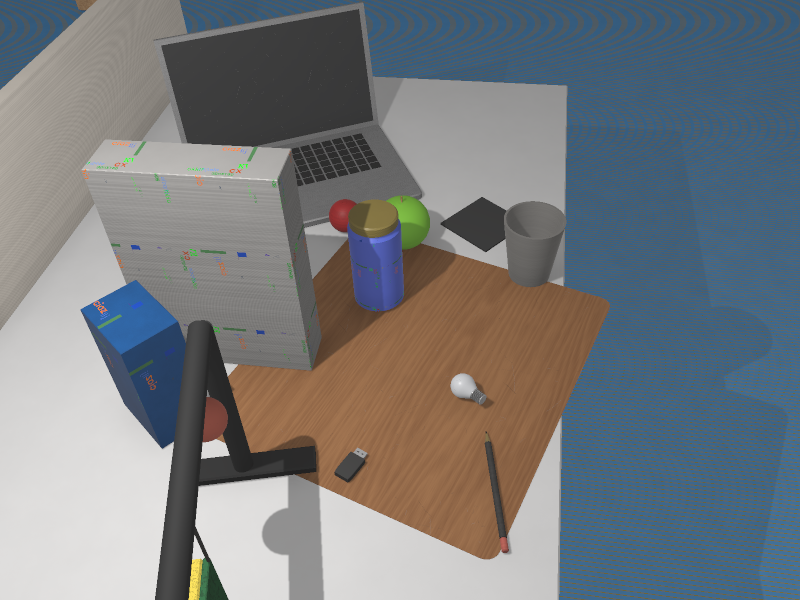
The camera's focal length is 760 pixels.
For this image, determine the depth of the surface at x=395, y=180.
1225 mm.
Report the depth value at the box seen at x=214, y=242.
824 mm.
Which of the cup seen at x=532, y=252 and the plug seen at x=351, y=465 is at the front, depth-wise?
The plug.
